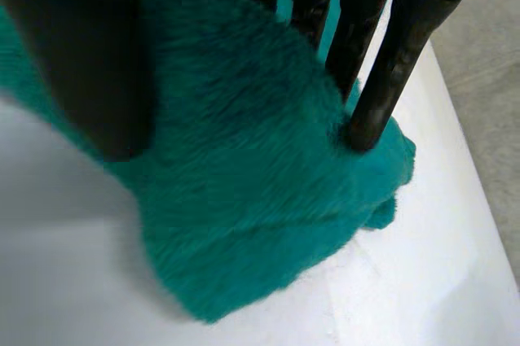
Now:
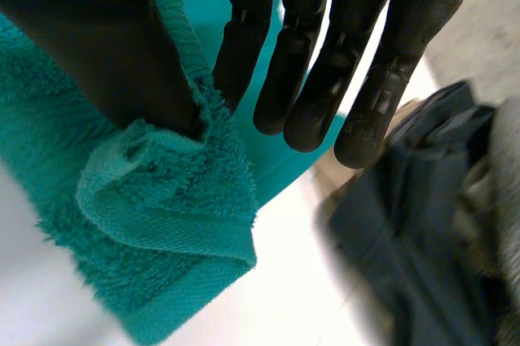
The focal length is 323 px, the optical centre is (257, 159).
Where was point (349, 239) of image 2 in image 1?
out of view
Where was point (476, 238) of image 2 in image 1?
out of view
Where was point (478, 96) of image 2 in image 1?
out of view
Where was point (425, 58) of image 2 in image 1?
[517, 284]
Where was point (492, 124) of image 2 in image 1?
out of view
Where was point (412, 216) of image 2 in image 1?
out of view
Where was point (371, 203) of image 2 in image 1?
out of view
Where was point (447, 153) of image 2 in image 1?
out of view
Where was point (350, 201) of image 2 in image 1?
out of view
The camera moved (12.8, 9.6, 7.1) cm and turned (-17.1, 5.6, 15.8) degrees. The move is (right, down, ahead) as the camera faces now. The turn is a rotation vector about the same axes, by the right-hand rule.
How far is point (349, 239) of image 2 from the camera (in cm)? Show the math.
Match in image 1: out of view, so can't triangulate
Depth ≈ 21.3 cm
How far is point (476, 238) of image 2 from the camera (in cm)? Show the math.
Match in image 1: out of view, so can't triangulate
Depth ≈ 20.7 cm
